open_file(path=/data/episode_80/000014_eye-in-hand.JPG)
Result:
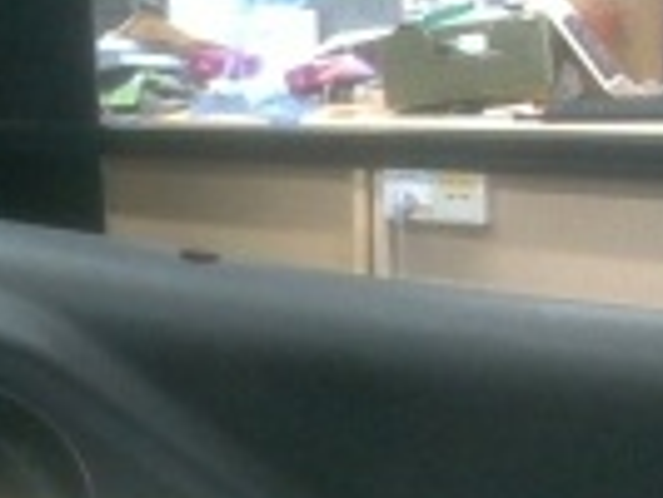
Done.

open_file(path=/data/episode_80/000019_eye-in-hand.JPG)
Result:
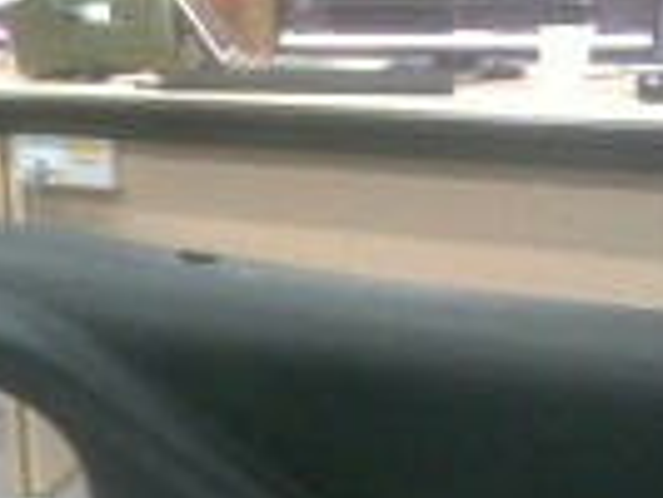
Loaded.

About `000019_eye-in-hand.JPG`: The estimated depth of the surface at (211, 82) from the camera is 5.7 ft.
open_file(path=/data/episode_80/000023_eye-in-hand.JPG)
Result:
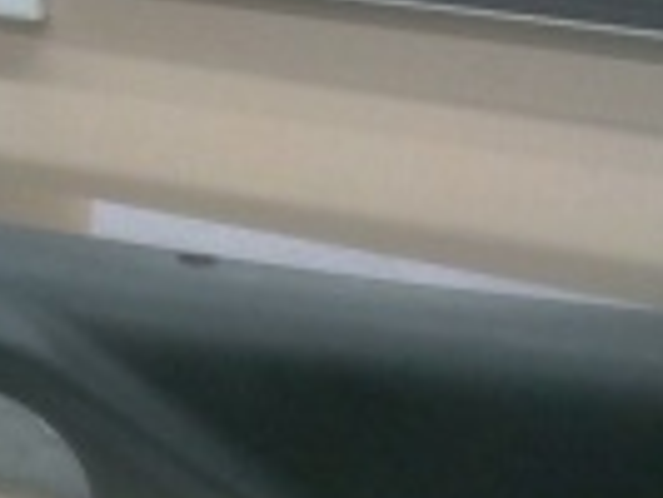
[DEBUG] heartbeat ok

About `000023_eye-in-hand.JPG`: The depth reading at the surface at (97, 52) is 5.2 ft.
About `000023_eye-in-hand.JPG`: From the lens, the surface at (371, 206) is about 5.3 ft away.
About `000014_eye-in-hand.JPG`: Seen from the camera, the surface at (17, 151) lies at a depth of 4.9 ft.
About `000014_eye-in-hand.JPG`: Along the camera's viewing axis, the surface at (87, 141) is 4.7 ft out.
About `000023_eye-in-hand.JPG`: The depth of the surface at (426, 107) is 5.1 ft.
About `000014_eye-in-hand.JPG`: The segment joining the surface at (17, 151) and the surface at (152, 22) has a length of 2.9 ft.
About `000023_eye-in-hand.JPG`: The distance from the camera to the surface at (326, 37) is 5.0 ft.
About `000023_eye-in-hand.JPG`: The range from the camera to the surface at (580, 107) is 4.9 ft.
